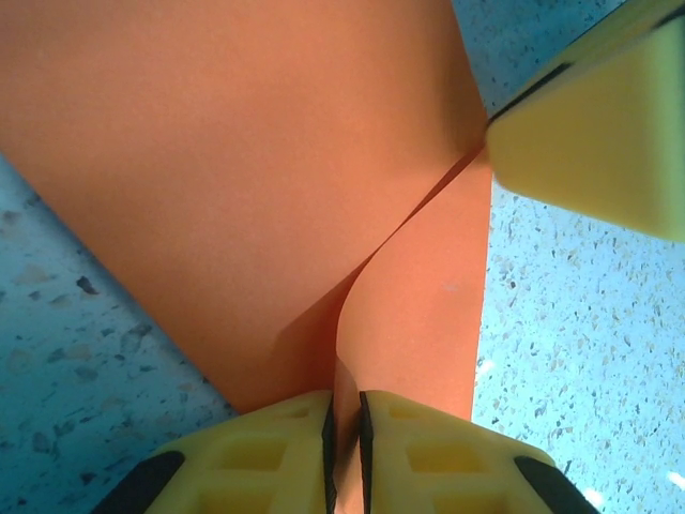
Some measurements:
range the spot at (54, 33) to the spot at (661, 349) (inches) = 9
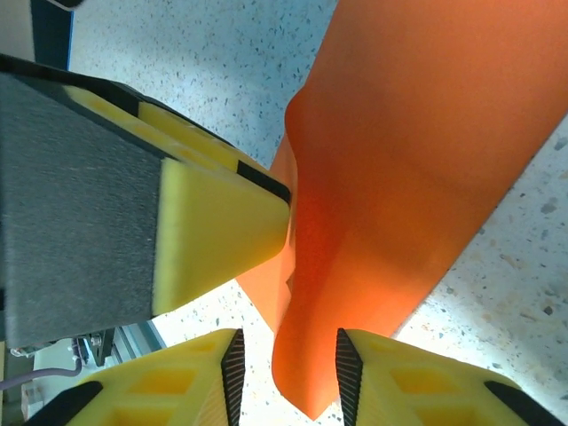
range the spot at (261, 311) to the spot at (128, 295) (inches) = 4
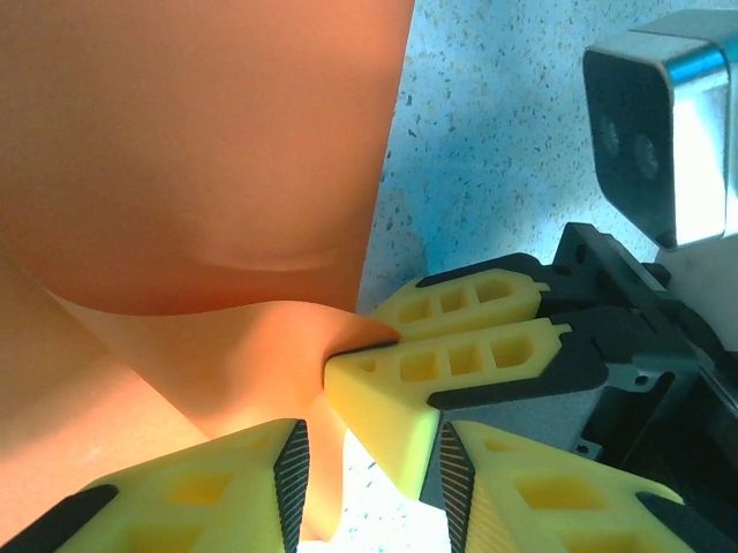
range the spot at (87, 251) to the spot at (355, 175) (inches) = 3
